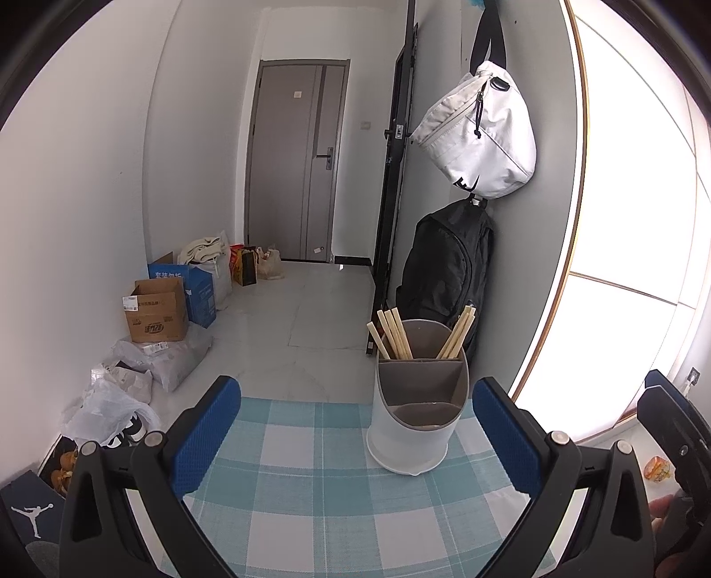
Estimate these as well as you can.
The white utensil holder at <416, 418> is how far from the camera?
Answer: Approximately 0.3 meters.
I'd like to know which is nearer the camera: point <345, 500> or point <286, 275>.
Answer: Point <345, 500> is the nearer one.
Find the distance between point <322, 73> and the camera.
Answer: Roughly 1.7 meters.
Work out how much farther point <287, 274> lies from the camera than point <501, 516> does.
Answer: Looks like 1.9 meters.
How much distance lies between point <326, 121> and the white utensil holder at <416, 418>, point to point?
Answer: Looks like 2.4 meters.
